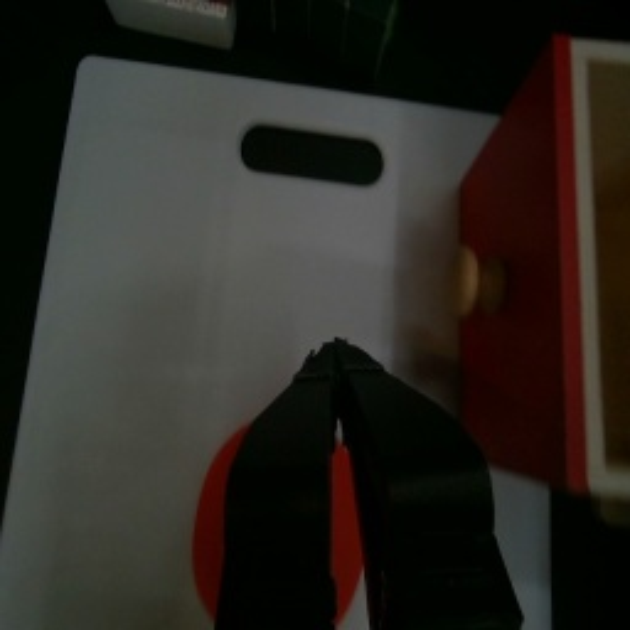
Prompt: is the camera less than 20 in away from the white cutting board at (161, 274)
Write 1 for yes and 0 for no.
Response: 1

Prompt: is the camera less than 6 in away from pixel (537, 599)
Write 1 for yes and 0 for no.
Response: 0

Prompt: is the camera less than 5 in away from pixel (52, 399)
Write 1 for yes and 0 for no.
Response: 0

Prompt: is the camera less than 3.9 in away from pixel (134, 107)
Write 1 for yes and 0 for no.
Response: 0

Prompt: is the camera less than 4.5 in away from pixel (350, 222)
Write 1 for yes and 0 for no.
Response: 0

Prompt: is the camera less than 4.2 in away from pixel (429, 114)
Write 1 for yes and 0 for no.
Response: 0

